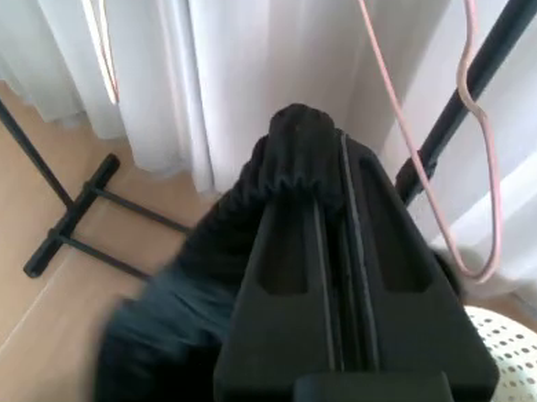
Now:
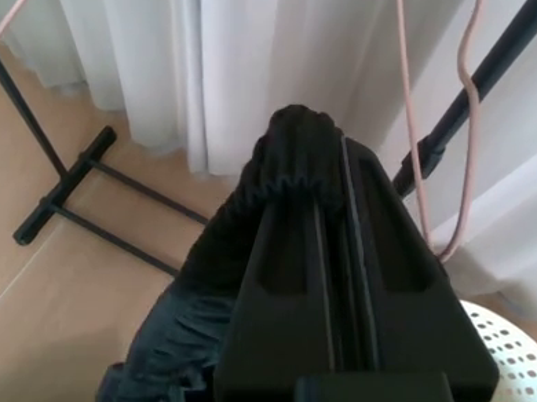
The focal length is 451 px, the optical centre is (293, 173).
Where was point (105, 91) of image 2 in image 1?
[104, 120]
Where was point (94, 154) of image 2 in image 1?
[99, 183]
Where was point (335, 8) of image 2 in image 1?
[322, 25]
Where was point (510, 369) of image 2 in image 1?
[528, 374]
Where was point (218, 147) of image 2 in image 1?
[222, 166]
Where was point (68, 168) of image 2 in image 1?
[73, 198]
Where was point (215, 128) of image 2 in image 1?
[218, 147]
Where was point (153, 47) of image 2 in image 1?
[148, 74]
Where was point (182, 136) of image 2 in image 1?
[185, 158]
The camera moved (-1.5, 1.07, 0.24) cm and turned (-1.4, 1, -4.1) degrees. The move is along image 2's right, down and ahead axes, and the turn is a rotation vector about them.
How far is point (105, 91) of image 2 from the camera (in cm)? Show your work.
Match in image 1: (104, 120)
Lens distortion: small
Corrected for the turn = (104, 120) rotated by (1.4, -1, 4.1) degrees = (99, 95)
Shift in x = 99 - 105 = -6 px, too small to triangulate
Depth by eye: about 128.0 cm
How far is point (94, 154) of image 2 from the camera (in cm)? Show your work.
Match in image 1: (99, 183)
Lens distortion: small
Corrected for the turn = (99, 183) rotated by (1.4, -1, 4.1) degrees = (90, 158)
Shift in x = 90 - 94 = -4 px, too small to triangulate
Depth by eye: about 130.9 cm
